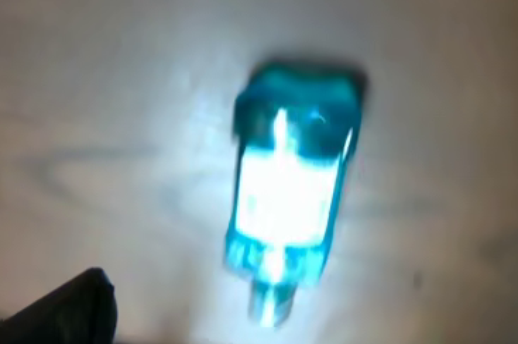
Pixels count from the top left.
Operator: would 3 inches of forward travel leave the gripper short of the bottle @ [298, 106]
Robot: yes
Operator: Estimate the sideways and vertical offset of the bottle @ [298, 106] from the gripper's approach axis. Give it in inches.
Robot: left by 0.4 inches / down by 1.2 inches
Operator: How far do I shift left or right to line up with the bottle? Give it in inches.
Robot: left by 0.4 inches
